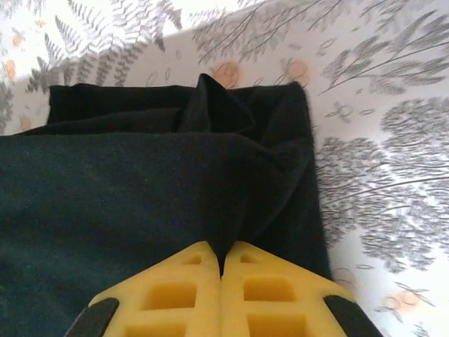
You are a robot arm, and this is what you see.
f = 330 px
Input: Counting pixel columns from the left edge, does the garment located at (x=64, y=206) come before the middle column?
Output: yes
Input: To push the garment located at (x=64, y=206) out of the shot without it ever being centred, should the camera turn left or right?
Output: right
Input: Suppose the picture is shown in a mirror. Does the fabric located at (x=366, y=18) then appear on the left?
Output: yes
